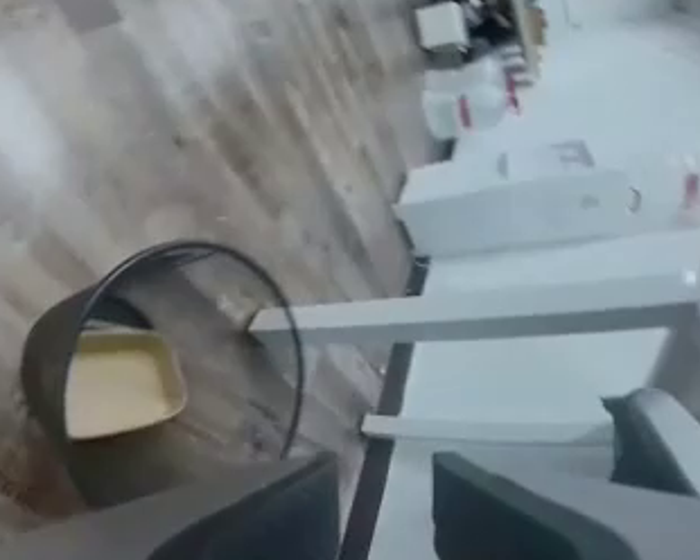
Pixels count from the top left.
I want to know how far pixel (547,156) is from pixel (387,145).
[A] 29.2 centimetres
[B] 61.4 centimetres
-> B
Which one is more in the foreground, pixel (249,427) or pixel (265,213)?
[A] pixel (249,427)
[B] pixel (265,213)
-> A
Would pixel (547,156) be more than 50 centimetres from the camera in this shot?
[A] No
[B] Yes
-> B
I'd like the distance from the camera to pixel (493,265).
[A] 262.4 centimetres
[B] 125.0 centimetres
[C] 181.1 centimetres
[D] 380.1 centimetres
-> B
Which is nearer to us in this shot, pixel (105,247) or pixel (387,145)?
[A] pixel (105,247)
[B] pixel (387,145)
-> A
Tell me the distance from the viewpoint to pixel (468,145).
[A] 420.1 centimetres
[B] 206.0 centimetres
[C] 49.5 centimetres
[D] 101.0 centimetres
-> B
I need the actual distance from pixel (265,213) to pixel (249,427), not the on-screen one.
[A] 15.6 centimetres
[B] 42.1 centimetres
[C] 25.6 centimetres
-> B
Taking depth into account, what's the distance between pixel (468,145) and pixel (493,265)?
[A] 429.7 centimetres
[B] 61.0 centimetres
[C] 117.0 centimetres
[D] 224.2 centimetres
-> C
